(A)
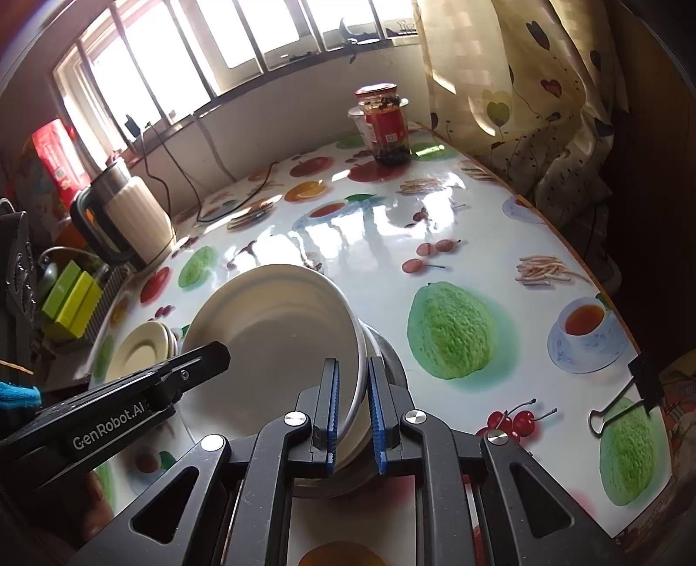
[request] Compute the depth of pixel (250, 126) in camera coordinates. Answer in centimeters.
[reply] 51.0
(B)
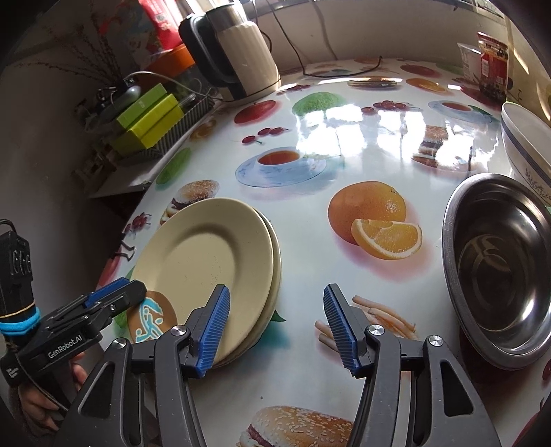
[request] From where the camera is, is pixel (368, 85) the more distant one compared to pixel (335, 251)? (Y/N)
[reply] Y
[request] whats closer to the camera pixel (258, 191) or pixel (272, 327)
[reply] pixel (272, 327)
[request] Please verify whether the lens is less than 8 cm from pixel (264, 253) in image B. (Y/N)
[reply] N
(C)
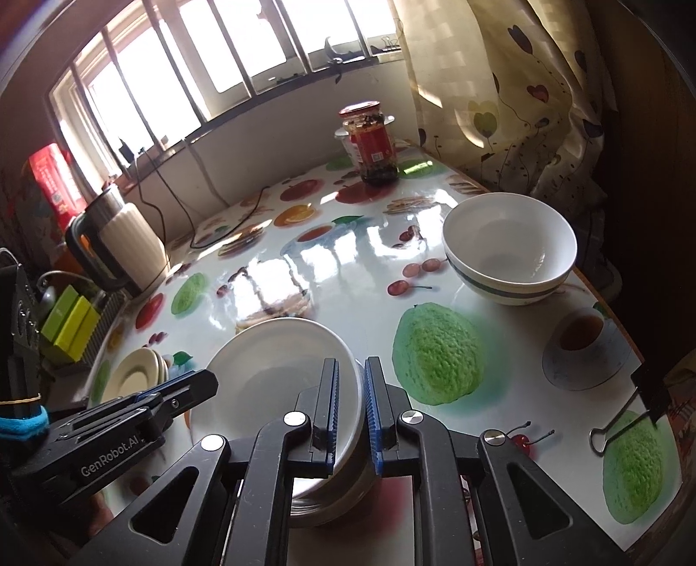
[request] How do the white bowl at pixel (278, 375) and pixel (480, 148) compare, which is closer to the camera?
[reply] white bowl at pixel (278, 375)
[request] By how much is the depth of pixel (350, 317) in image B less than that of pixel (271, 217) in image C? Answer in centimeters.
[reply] 37.4
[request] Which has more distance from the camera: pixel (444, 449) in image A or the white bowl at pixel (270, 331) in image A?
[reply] white bowl at pixel (270, 331) in image A
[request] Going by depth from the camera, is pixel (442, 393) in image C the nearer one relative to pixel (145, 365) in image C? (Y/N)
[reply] Y
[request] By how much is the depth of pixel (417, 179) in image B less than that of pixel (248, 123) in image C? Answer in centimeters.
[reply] 34.4
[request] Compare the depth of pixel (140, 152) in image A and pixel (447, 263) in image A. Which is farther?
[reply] pixel (140, 152) in image A
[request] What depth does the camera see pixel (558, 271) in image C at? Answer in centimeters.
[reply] 14.9
